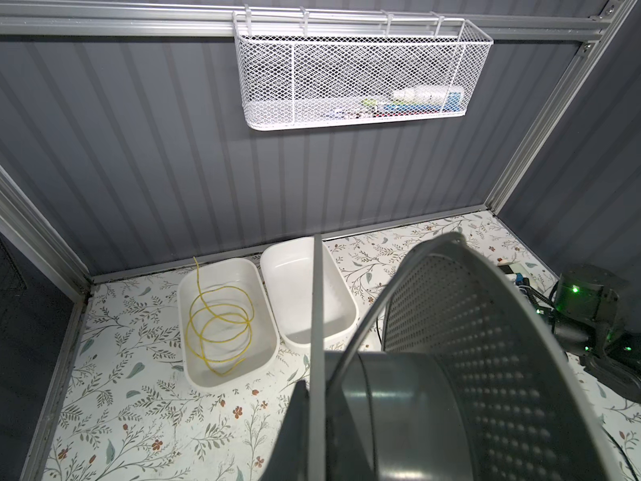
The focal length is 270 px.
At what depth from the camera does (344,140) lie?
60.6 centimetres

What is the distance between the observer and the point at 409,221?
2.696ft

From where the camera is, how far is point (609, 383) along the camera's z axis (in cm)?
35.4

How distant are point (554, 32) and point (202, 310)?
902mm

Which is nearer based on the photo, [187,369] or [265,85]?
[265,85]

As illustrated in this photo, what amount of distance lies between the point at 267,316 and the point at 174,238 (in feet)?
1.004

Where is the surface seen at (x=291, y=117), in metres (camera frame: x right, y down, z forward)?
(-0.043, -0.169, 0.398)

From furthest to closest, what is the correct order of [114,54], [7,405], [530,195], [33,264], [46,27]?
[530,195], [33,264], [7,405], [114,54], [46,27]

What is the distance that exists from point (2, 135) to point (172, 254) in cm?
34.5

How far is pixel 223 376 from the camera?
496mm

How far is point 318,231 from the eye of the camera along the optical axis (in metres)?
0.785

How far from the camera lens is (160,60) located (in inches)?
16.22

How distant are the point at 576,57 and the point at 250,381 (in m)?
0.973

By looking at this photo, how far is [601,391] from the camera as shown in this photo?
0.534 m

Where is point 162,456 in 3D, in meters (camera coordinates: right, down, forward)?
(-0.249, 0.317, 0.419)

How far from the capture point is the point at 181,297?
0.535 metres

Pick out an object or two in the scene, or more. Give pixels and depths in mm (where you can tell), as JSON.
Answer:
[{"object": "yellow wire coil", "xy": [220, 317]}, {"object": "empty tray", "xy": [288, 271], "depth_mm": 664}]

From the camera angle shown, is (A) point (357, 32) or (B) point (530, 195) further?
(B) point (530, 195)
